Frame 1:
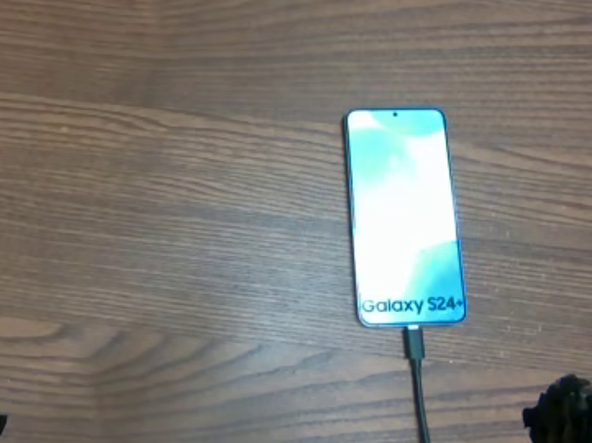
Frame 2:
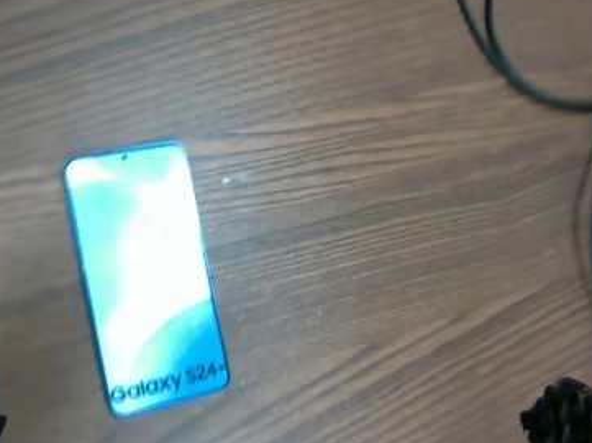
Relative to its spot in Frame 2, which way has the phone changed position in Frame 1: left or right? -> right
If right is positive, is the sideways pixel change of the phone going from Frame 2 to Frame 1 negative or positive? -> positive
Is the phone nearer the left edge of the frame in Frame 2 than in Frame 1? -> yes
